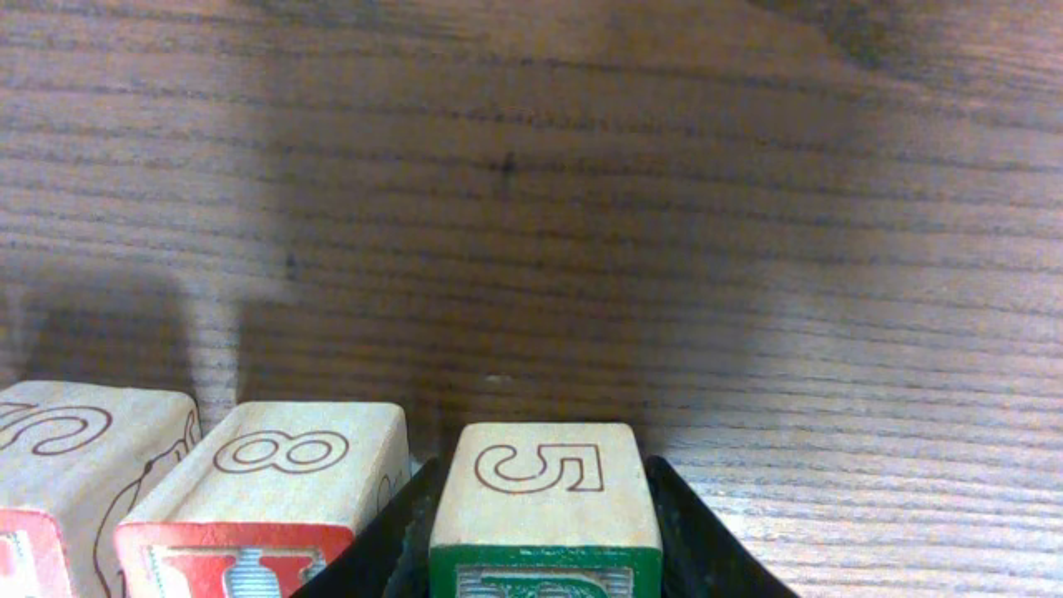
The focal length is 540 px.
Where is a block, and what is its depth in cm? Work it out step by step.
Pixel: (543, 529)
Edge pixels: (439, 510), (653, 510)
Apparent span = 653 - 439 = 214 px
True span ≈ 3.0 cm
Distance = focal length * true span / apparent span = 540 * 3.0 / 214 = 7.6 cm
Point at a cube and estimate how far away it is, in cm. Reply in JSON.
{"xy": [289, 475], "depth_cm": 7.5}
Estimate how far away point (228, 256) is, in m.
0.086
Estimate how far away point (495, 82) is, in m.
0.078
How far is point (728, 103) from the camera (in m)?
0.080
